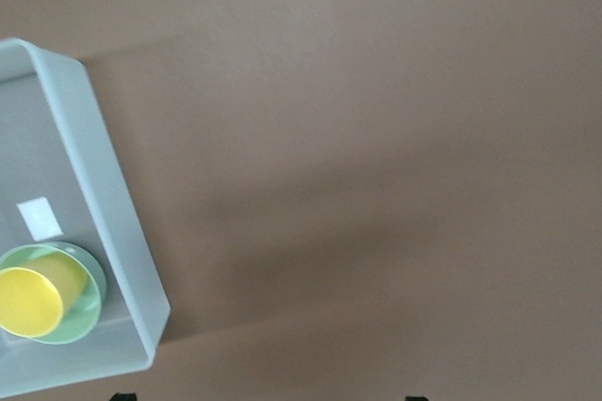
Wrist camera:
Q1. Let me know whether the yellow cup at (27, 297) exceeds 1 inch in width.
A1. yes

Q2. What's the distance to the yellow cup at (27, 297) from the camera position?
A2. 0.450 meters

